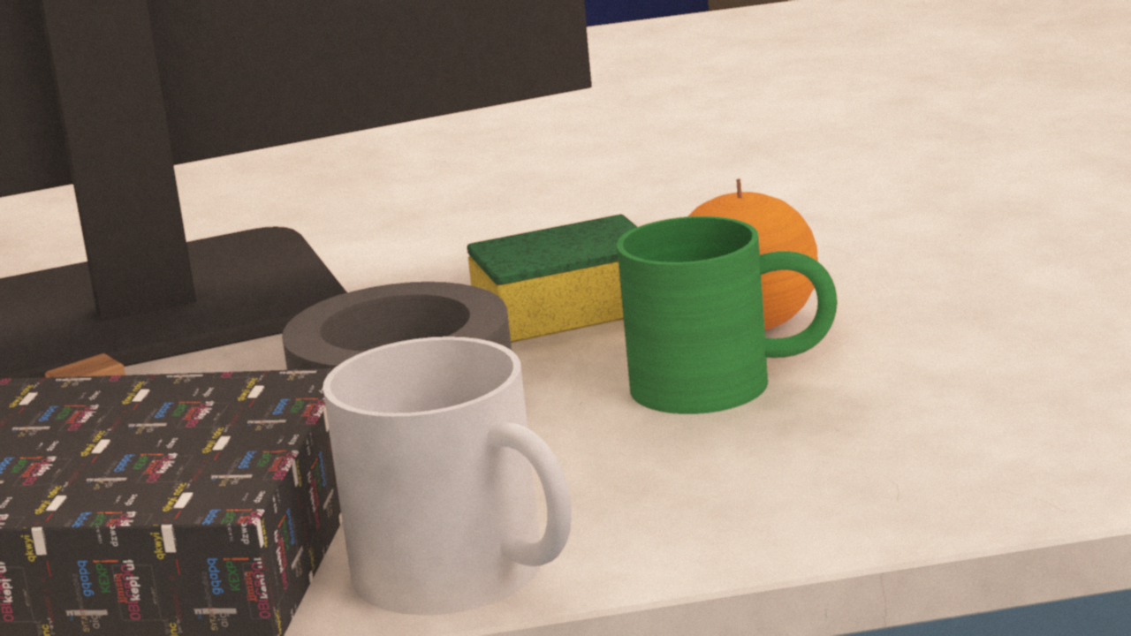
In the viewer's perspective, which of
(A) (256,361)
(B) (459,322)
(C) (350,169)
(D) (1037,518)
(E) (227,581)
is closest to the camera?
(E) (227,581)

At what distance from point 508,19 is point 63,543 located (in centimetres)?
52.0

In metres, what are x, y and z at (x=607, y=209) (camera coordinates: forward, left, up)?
(1.371, -0.027, 0.068)

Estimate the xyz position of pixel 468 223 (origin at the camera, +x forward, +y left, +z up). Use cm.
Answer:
(137.0, 6.1, 5.9)

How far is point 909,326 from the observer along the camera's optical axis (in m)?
1.145

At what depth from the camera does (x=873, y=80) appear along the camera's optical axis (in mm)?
1588

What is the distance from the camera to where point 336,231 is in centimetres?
138.0

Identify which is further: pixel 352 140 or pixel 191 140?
pixel 352 140

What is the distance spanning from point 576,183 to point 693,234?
0.333 m

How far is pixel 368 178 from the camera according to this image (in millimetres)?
1480

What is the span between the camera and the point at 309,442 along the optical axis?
3.092ft

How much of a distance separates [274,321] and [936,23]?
0.725 meters

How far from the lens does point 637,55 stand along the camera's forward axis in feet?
5.644

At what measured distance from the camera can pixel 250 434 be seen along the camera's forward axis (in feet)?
3.105

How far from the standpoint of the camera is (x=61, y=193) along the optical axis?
4.975ft

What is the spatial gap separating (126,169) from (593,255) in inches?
10.58

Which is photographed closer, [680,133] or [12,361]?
[12,361]
